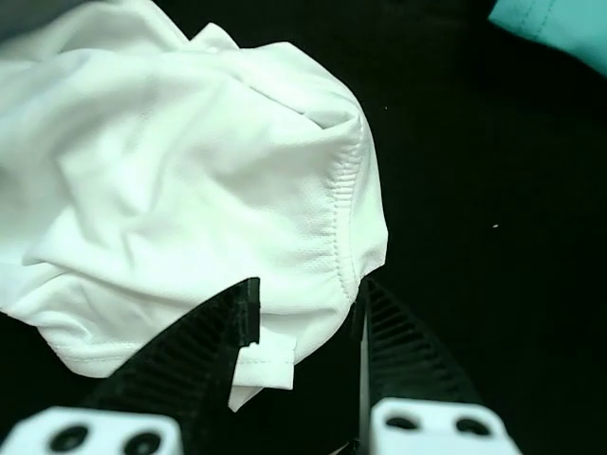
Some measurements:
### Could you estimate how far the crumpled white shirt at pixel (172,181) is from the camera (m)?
0.173 meters

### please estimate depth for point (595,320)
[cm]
19.7 centimeters

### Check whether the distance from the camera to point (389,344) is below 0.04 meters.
no

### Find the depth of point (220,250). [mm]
180 millimeters

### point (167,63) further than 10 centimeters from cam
yes

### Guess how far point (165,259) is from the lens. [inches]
6.9 inches

